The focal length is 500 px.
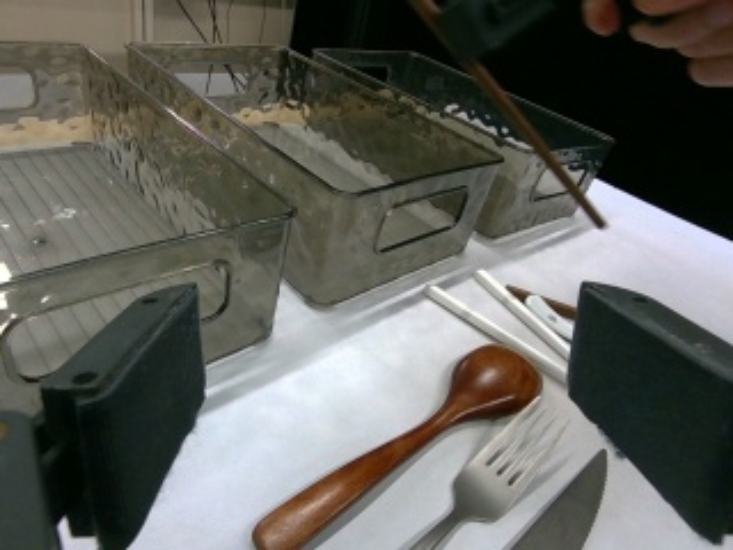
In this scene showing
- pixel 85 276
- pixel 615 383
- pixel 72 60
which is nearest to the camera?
pixel 615 383

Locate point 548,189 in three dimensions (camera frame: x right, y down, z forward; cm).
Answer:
(14.9, -7.0, 41.2)

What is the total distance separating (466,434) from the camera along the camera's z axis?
238mm

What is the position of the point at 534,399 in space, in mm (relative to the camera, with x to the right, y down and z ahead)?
(86, 64, 257)

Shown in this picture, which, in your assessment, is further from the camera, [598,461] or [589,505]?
[598,461]

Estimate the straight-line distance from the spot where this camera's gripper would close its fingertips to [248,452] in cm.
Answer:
12.4

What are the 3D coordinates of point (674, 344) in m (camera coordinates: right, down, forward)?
(0.046, 0.010, 0.076)

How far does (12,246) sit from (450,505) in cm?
26.3

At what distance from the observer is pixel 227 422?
21.1cm

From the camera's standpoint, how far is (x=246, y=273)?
21.5 centimetres

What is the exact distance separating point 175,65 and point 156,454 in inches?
16.70

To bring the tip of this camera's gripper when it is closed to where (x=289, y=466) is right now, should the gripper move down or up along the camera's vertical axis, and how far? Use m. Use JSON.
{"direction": "down", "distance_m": 0.072}

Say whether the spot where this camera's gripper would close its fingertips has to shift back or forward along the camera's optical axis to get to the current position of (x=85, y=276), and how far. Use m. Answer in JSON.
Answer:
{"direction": "forward", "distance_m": 0.047}

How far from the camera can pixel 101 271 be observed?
16.3 centimetres

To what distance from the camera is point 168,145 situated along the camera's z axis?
28.7 centimetres

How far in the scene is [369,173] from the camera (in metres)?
0.44

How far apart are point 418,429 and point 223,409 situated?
0.288 feet

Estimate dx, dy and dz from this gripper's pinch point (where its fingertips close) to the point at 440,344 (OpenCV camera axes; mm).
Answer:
(37, 34, 174)

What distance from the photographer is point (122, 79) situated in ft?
1.01

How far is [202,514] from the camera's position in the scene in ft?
0.58

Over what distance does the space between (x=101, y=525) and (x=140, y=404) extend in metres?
0.02

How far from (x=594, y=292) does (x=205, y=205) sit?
0.750 feet

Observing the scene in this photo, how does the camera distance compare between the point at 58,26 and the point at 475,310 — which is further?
the point at 58,26

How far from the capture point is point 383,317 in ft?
0.97

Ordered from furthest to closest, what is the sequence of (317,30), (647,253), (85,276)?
(317,30) > (647,253) > (85,276)

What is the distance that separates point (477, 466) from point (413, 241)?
0.14 metres

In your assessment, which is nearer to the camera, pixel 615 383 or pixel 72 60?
pixel 615 383
